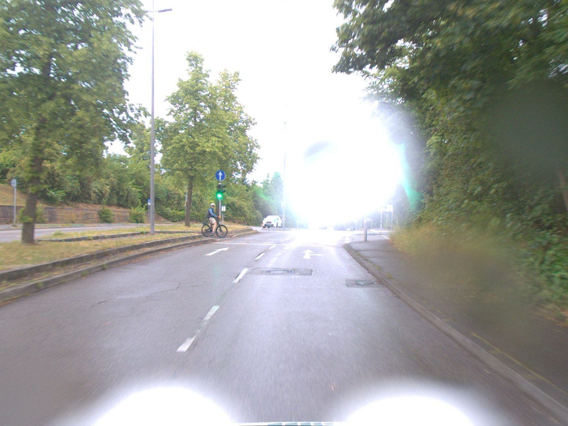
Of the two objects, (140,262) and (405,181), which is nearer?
(140,262)

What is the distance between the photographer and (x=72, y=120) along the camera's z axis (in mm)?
14745

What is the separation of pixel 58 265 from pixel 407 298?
287 inches

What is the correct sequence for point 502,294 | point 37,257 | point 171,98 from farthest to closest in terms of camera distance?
point 171,98 → point 37,257 → point 502,294

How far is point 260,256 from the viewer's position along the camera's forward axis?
1976 centimetres

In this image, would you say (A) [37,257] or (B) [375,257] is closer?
(A) [37,257]

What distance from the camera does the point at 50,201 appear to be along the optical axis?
47642mm

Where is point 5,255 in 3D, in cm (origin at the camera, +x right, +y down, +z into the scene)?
(-663, 97, 1364)

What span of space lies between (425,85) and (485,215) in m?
4.63

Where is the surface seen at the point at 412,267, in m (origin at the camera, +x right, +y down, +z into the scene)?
(3.20, 1.28, 14.26)

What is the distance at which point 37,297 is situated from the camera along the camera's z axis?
375 inches

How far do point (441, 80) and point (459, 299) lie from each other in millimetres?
4362

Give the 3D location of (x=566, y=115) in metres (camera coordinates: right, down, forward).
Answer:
(5.03, -1.65, 10.23)

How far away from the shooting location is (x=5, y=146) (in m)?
16.3

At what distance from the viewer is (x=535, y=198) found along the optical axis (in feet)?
38.0

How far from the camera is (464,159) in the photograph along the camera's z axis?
16.9 meters

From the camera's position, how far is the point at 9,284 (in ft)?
31.2

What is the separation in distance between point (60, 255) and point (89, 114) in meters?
3.37

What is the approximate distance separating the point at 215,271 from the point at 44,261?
405 centimetres

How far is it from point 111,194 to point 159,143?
25.7 meters

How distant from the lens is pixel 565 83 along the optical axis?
8541 millimetres

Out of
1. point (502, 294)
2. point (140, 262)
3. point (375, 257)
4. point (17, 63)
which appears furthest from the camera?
point (375, 257)
